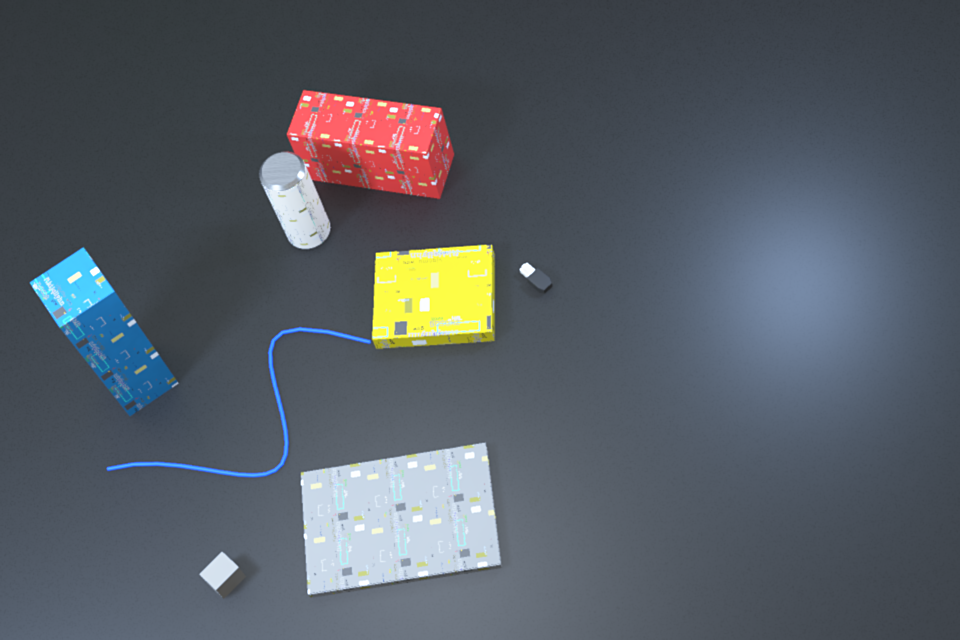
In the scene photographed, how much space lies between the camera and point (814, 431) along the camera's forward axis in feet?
5.517

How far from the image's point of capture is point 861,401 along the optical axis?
169.0cm

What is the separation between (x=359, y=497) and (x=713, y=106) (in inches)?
25.05

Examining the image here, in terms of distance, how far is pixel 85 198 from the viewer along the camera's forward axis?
197.1 centimetres

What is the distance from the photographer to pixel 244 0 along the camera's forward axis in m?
2.090

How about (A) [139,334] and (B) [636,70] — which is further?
(B) [636,70]

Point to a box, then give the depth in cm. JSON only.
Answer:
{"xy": [434, 297], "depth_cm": 180.1}

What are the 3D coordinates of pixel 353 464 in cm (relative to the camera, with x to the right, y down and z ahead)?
(-13.8, 15.7, 172.8)

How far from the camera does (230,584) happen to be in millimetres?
1679

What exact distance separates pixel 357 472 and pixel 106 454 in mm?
297

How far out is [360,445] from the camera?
1.751 metres

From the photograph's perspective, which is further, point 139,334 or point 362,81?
point 362,81

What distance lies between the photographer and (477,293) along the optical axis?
5.890ft

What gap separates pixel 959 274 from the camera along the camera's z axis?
1746 mm

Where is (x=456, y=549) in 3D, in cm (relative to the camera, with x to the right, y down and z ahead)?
(-2.5, 24.1, 166.4)

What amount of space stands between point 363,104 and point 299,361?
0.311 metres

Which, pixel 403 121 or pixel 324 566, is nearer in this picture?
pixel 324 566

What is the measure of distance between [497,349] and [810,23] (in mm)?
573
